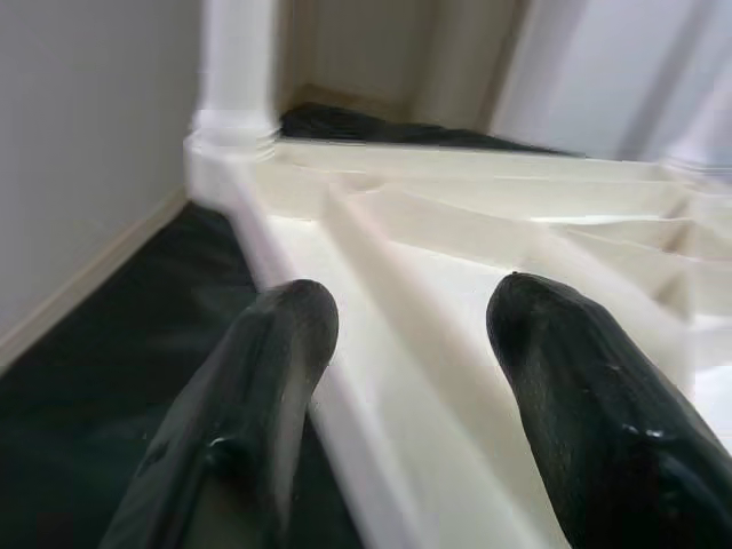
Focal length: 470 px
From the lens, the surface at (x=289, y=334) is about 7 cm away.
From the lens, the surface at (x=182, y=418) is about 6 cm away.
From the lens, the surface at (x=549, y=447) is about 7 cm away.
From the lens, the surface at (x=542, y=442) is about 7 cm away.
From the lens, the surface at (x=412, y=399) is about 14 cm away.
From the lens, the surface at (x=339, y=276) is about 21 cm away.
